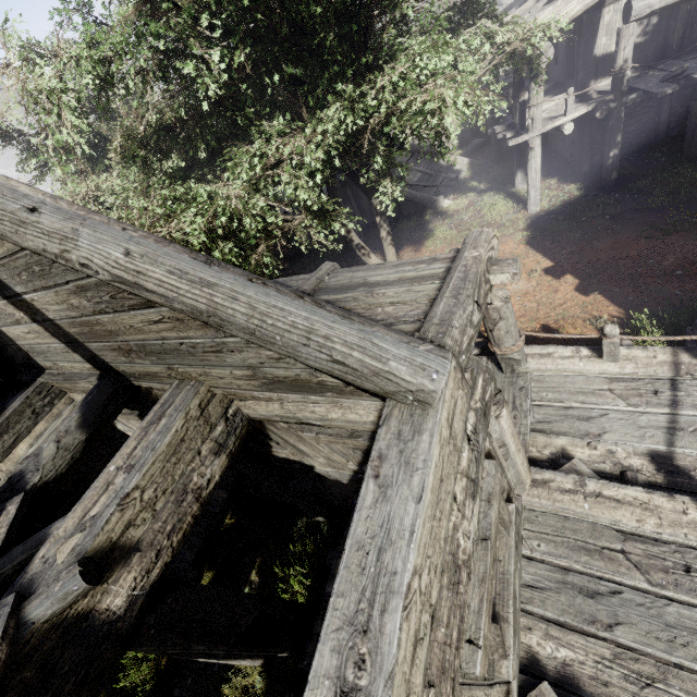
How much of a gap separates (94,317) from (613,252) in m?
12.5

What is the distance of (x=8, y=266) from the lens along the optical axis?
3.18 meters

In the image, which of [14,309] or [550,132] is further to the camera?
[550,132]

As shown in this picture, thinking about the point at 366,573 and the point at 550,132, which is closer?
the point at 366,573

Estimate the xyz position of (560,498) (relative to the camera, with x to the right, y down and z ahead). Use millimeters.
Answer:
(2517, 1779, 4141)

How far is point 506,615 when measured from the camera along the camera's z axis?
3.03 metres

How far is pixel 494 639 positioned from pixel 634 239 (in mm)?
11655

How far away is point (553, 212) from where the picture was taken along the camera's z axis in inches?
506

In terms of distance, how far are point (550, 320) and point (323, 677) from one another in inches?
382

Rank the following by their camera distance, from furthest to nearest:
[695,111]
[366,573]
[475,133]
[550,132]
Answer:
[475,133] > [550,132] > [695,111] > [366,573]

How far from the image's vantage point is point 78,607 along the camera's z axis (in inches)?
102

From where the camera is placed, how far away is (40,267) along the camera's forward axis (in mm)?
2951

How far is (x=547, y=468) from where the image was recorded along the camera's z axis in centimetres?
457

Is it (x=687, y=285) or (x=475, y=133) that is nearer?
(x=687, y=285)

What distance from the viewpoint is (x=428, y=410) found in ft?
7.16

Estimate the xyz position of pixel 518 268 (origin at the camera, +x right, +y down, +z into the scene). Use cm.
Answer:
(170, -80, 347)

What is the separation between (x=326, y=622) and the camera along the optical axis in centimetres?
171

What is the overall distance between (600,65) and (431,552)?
674 inches

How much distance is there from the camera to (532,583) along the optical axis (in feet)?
12.5

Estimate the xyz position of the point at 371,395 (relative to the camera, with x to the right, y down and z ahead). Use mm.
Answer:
(186, 377, 2775)

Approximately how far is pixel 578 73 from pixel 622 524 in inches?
608

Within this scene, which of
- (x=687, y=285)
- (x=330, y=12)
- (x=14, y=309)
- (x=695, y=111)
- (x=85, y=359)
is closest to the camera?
(x=14, y=309)

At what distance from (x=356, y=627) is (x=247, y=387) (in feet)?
6.89
